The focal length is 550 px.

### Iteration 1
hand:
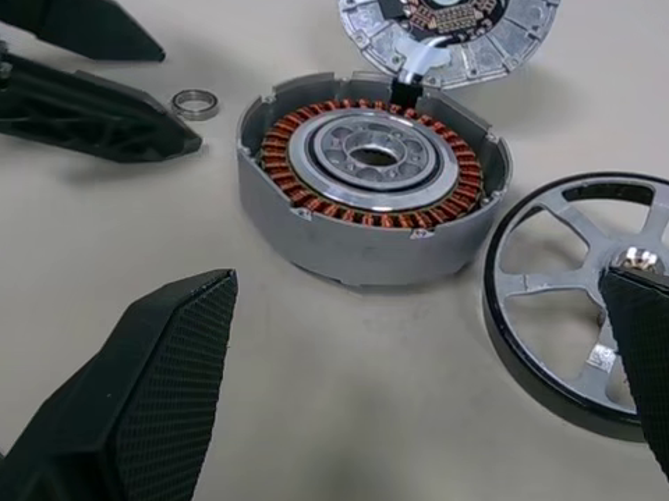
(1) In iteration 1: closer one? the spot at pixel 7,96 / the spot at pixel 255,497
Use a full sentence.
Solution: Comparing the spot at pixel 7,96 with the spot at pixel 255,497, the nearer to the camera is the spot at pixel 255,497.

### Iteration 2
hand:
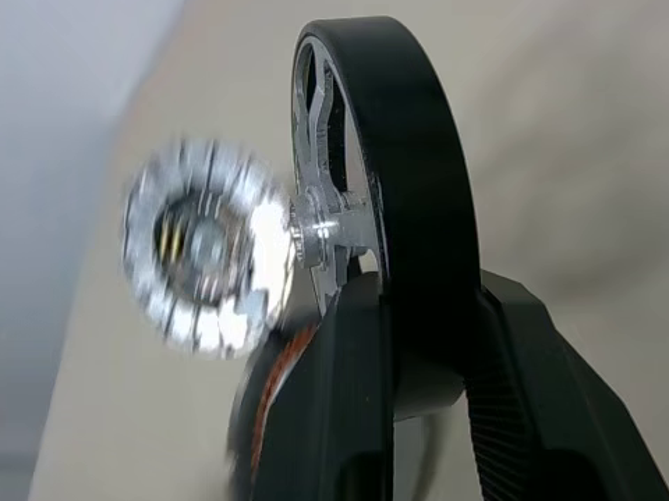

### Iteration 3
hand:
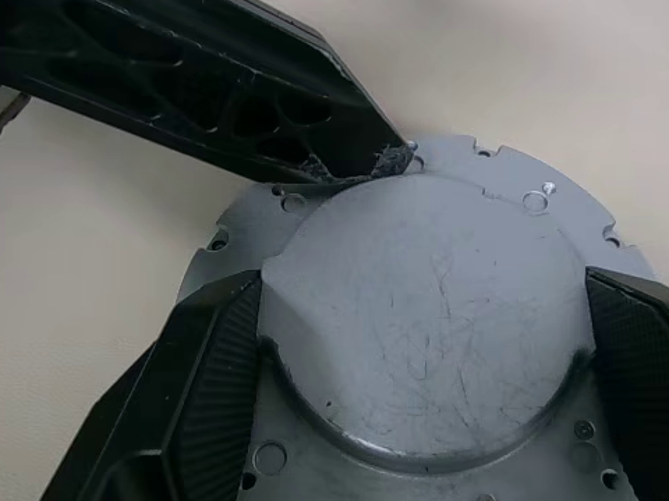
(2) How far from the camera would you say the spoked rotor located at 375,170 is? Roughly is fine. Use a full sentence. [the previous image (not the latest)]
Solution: The spoked rotor located at 375,170 appears at a camera distance of 8 centimetres.
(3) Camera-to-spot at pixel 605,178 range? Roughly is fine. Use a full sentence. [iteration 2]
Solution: From the lens, the spot at pixel 605,178 is about 16 centimetres away.
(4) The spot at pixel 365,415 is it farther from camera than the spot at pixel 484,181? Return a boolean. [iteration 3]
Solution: False
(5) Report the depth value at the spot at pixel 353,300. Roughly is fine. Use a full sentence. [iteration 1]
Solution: The camera is separated from the spot at pixel 353,300 by 18 centimetres.
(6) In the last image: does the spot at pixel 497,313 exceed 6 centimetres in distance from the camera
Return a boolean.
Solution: True
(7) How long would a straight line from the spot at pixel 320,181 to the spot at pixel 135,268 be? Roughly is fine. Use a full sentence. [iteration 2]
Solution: The segment joining the spot at pixel 320,181 and the spot at pixel 135,268 has a length of 12 centimetres.
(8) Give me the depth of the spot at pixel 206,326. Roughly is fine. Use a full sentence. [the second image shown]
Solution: The spot at pixel 206,326 sits 22 centimetres from the camera.
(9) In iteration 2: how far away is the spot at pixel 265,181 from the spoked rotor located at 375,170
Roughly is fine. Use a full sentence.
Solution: The segment joining the spoked rotor located at 375,170 and the spot at pixel 265,181 has a length of 14 centimetres.
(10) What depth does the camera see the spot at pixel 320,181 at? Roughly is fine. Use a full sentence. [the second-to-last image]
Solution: The camera's distance to the spot at pixel 320,181 comes out to 14 centimetres.
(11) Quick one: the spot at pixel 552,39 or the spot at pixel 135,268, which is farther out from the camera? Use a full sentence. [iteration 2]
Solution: Between the spot at pixel 135,268 and the spot at pixel 552,39, the one lying at greater depth is the spot at pixel 135,268.
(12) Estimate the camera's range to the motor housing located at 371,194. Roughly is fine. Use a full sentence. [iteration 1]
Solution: From the lens, the motor housing located at 371,194 is about 17 centimetres away.
